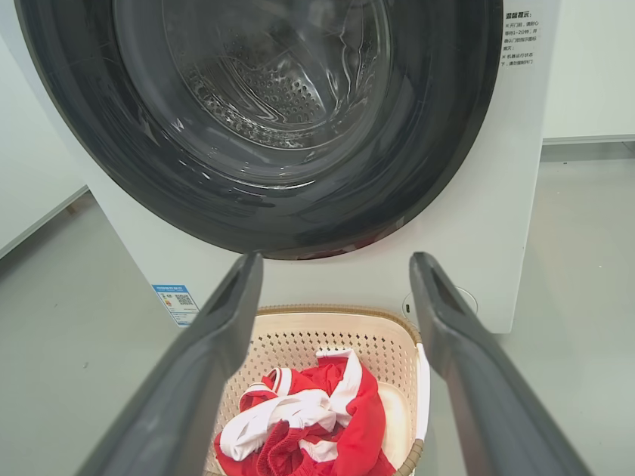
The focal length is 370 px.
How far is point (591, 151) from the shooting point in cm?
107.4

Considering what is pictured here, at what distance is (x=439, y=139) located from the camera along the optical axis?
40.4 centimetres

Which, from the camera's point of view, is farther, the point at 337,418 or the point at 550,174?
the point at 550,174

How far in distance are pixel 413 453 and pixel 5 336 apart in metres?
1.04

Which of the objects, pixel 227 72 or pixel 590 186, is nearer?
pixel 227 72

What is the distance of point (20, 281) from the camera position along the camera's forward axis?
116.4 centimetres

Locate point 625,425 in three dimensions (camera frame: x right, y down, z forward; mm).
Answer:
(412, 251, 442)

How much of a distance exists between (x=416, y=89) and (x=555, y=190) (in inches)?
31.17

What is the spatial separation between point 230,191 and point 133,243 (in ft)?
0.72

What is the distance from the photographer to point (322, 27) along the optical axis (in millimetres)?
430

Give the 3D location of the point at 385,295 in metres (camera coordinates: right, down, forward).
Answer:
(0.107, 0.090, 0.572)

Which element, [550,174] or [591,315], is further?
[550,174]

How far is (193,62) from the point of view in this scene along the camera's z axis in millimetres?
489

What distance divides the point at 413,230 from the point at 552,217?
580mm

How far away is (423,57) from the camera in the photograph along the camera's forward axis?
0.38 meters

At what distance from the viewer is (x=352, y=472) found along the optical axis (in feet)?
1.31

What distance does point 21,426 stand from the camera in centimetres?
68.3

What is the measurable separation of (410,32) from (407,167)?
0.454 feet

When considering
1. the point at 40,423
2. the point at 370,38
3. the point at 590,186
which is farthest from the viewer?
the point at 590,186

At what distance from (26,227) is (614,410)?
153.2 centimetres

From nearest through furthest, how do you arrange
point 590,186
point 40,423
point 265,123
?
point 265,123
point 40,423
point 590,186

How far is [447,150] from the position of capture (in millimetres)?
405

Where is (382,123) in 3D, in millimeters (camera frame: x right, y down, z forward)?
(76, -134, 437)
